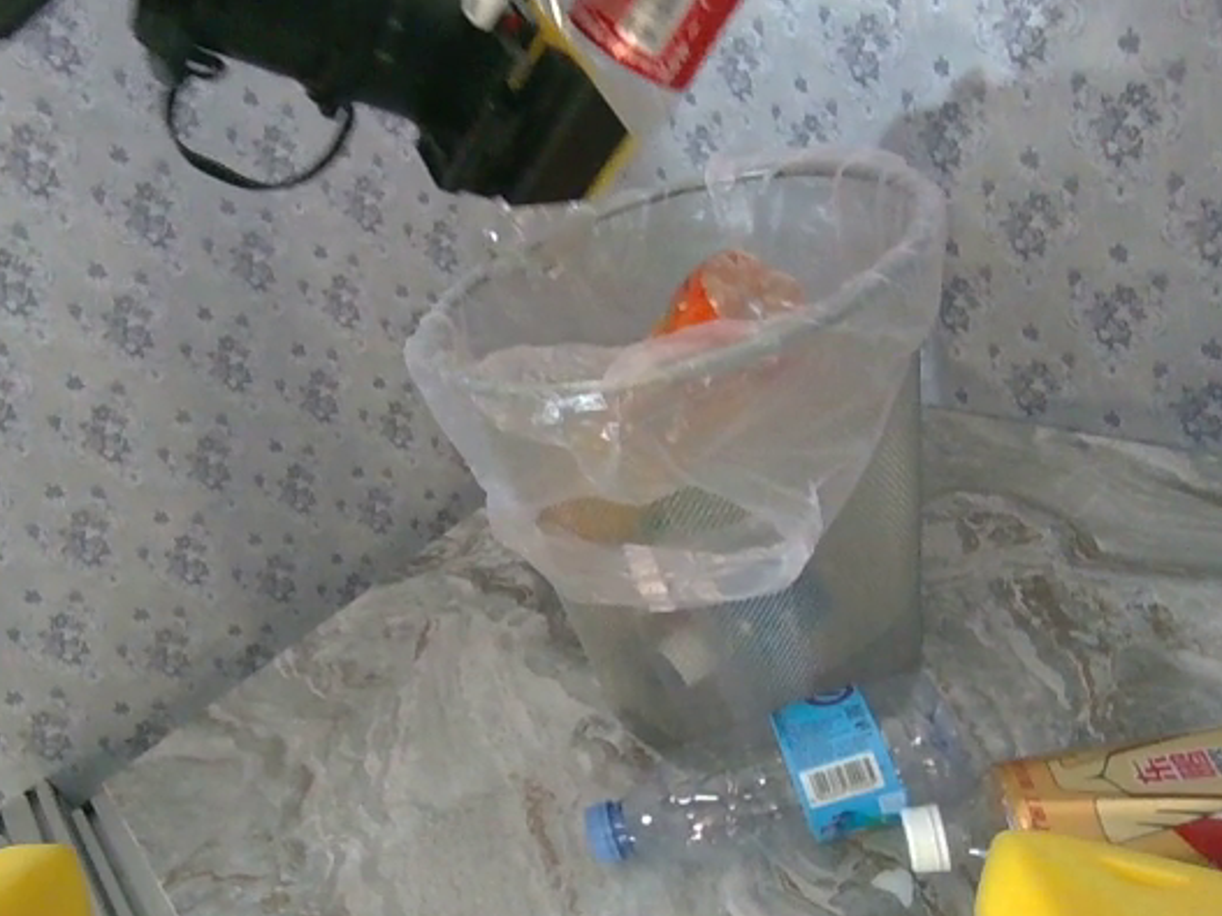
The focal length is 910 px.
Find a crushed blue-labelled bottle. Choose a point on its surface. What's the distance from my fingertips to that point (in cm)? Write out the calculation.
Where the fingertips would meet: pixel (535, 882), depth ≈ 9.3 cm
Crushed blue-labelled bottle: pixel (849, 771), depth ≈ 44.2 cm
Forward = object depth - fingertip depth = 44.2 - 9.3 = 34.9 cm
Right of the fingertips ≈ 15.8 cm
Down from the fingertips ≈ 7.8 cm
Total distance = √(forward² + right² + down²) = √(34.9² + 15.8² + 7.8²) = 39.1 cm
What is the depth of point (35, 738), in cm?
75.0
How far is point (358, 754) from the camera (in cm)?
66.0
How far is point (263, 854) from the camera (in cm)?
61.1
